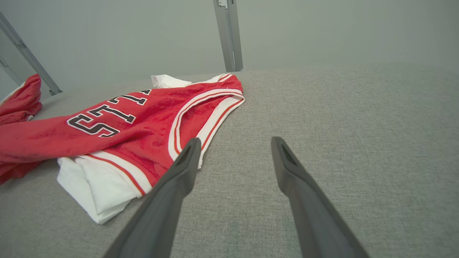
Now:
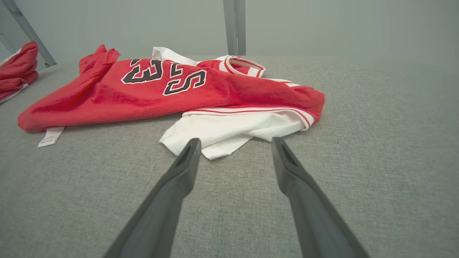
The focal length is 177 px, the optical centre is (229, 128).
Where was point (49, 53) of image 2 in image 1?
[53, 82]
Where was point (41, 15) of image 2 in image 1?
[44, 45]
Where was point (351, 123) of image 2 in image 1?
[353, 136]
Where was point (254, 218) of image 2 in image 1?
[260, 247]
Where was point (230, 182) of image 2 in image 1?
[234, 209]
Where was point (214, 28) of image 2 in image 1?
[211, 45]
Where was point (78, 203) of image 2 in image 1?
[84, 239]
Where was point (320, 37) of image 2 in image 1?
[315, 45]
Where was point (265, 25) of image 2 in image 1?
[259, 38]
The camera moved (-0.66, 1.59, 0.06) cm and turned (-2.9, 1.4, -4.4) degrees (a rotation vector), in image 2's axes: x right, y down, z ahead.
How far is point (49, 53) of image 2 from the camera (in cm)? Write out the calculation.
Same point in image 1: (53, 82)
Lens distortion: too large to triangulate
Depth ≈ 82.0 cm
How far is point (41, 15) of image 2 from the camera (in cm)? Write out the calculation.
Same point in image 1: (44, 45)
Lens distortion: too large to triangulate
Depth ≈ 68.6 cm
